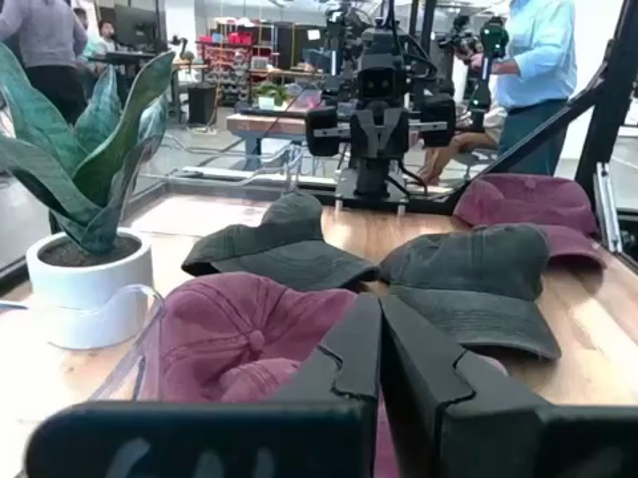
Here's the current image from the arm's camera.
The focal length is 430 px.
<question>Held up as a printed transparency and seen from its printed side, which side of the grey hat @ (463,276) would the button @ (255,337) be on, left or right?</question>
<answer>left</answer>
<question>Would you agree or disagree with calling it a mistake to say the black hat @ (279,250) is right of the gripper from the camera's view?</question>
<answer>agree</answer>
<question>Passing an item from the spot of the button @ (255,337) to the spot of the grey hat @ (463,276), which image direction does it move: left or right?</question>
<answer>right</answer>
